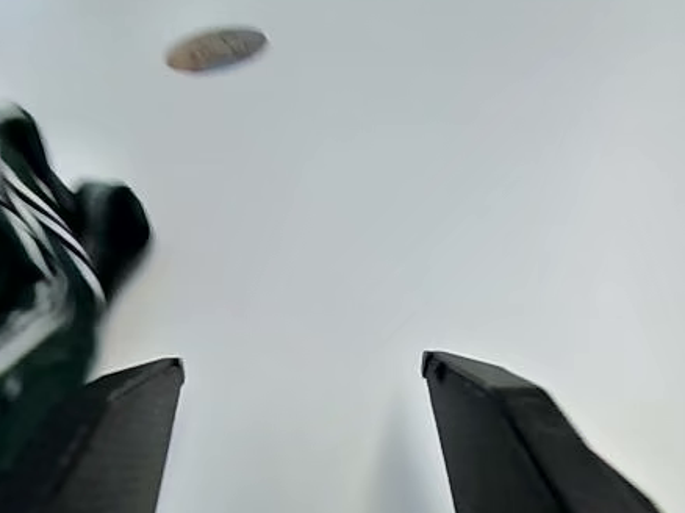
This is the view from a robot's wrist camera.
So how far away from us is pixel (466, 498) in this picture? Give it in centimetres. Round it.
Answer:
about 8 cm
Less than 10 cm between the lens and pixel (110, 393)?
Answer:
yes
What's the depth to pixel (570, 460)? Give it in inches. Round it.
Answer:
about 2 in
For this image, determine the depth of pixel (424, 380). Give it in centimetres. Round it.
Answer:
about 11 cm
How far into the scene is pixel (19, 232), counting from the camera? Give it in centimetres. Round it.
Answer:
about 12 cm
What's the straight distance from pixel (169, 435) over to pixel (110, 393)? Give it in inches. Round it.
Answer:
about 1 in
